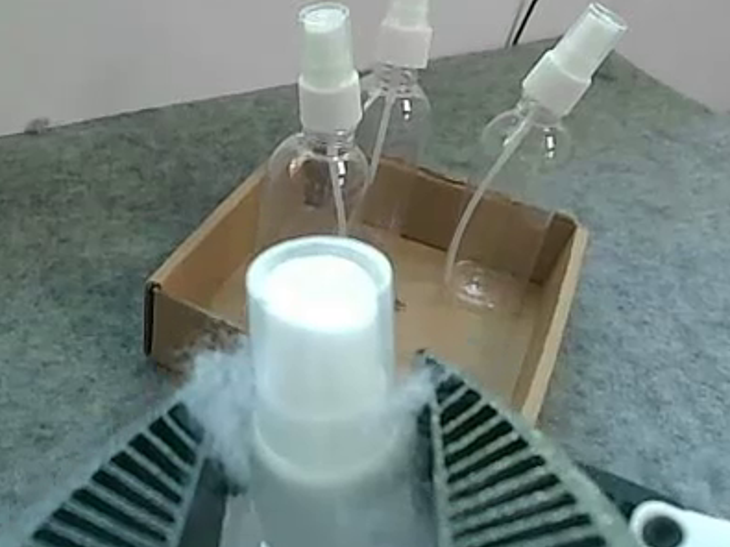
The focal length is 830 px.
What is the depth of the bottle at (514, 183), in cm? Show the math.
Real size ≈ 14.1 cm
Opposite edges: (468, 306), (576, 21)
Apparent size = sqrt((576 - 468)^2 + (306 - 21)^2) = 305 px
Distance from the camera = focal length * real size / apparent size = 830 * 14.1 / 305 = 38.4 cm
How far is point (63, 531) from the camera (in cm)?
9.5
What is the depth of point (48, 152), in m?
0.455
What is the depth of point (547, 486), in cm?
9.4
